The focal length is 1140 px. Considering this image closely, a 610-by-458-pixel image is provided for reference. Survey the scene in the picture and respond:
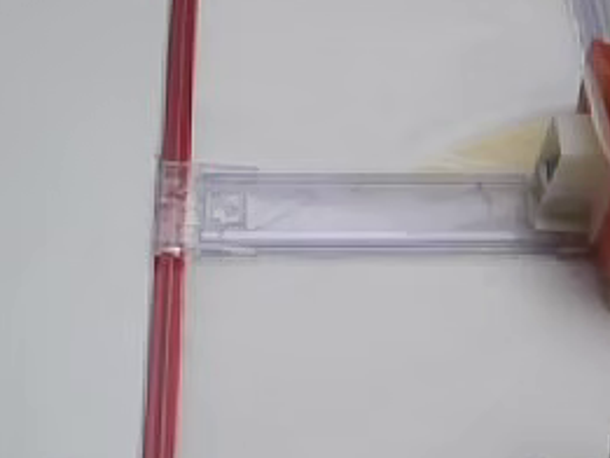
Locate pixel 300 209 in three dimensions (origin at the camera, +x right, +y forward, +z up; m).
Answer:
(-0.002, 0.411, 0.007)

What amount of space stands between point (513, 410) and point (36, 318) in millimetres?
160

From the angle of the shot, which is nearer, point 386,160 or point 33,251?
point 33,251

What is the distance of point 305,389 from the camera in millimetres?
369

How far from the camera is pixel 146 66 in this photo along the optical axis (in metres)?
0.450

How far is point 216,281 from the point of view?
1.287ft

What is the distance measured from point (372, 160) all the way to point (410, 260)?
4.7 cm

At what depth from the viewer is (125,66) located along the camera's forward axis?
17.71 inches

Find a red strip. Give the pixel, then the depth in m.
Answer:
(164,354), 0.374 m

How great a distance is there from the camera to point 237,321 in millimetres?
383

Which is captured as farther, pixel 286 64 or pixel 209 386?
pixel 286 64

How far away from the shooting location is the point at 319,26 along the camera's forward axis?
1.528 ft

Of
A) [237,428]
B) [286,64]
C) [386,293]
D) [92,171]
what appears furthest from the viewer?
[286,64]

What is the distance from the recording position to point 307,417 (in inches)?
14.29

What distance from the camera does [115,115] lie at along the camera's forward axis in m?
0.435

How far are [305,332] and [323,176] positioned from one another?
6.7 cm

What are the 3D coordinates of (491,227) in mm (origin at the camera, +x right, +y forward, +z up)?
(67, 409, 0)

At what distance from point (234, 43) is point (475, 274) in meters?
0.139
